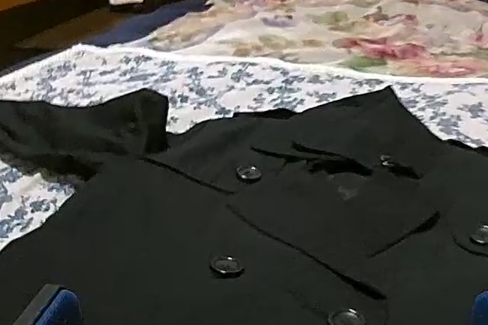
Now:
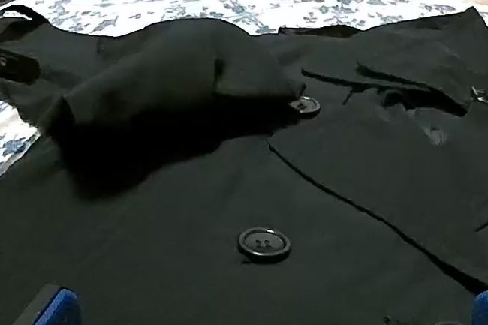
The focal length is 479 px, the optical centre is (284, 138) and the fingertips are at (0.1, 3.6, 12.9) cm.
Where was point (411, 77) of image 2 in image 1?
[332, 150]
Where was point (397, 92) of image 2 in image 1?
[320, 162]
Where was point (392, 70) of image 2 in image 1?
[318, 145]
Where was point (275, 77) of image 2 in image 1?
[230, 151]
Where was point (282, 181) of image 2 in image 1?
[235, 226]
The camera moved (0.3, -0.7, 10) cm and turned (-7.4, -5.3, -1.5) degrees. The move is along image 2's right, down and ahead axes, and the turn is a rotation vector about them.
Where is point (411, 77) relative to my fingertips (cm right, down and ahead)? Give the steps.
In image 1: (332, 150)
Lens distortion: too large to triangulate
Depth by eye ≈ 27.9 cm
Right of the camera ≈ 7.6 cm
Down from the camera ≈ -3.6 cm
Offset = (right, down, depth) − fingertips = (7.6, -3.6, 27.9) − (0.1, 3.6, 12.9) = (7.5, -7.2, 15.0) cm
Between the fingers? no
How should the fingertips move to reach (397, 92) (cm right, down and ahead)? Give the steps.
In image 1: (320, 162)
Lens distortion: too large to triangulate
Depth by eye ≈ 27.2 cm
Right of the camera ≈ 6.6 cm
Down from the camera ≈ -2.7 cm
Offset = (right, down, depth) − fingertips = (6.6, -2.7, 27.2) − (0.1, 3.6, 12.9) = (6.5, -6.3, 14.3) cm
Between the fingers? no
